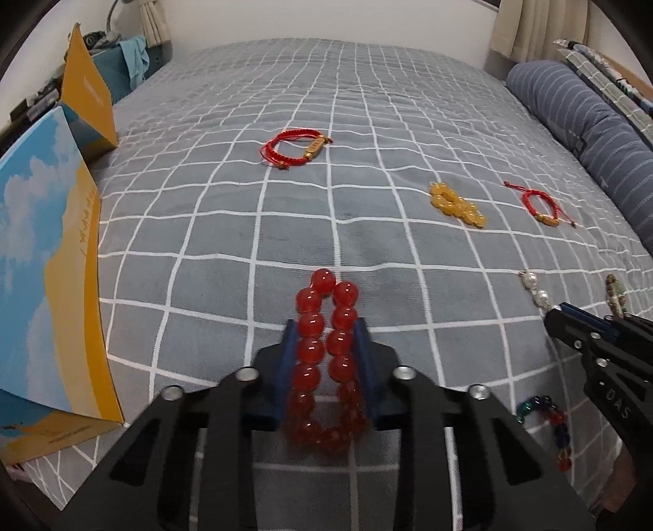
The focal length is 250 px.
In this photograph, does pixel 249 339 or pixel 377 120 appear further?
pixel 377 120

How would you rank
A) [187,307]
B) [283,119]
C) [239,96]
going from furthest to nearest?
1. [239,96]
2. [283,119]
3. [187,307]

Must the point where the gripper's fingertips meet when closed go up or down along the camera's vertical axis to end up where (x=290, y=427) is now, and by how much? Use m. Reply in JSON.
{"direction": "down", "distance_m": 0.036}

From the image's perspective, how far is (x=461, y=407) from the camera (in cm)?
6.2

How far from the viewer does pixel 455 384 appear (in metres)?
0.106

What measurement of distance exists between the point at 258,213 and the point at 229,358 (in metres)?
0.095

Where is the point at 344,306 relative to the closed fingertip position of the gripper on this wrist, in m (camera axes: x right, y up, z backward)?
(0.010, 0.016, 0.011)

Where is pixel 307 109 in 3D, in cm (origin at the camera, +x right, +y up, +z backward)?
(-2.4, 22.1, -30.0)

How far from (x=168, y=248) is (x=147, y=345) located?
66mm

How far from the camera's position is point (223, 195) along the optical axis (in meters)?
0.171

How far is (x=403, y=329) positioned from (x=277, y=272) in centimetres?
7.5

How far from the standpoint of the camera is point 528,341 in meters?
0.115

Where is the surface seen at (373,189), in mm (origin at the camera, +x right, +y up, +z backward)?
(37, 60, -184)

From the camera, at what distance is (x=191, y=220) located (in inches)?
6.16

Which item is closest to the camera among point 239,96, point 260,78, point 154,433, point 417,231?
point 154,433

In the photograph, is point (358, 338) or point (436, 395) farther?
point (358, 338)

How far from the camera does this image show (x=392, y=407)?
64 millimetres

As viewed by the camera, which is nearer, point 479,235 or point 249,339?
point 249,339

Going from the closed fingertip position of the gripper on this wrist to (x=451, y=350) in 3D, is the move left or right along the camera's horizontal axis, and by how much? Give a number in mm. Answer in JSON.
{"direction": "right", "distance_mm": 68}

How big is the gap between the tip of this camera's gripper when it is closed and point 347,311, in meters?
0.024

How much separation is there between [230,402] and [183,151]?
10.38 inches

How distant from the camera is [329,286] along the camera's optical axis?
13.0 centimetres

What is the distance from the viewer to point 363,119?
282 mm

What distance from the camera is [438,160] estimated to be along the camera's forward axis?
0.224 m

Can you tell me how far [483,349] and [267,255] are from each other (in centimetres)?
13.6

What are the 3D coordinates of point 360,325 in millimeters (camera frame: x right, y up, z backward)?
(15, -24, -104)

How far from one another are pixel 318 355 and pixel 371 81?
0.593m
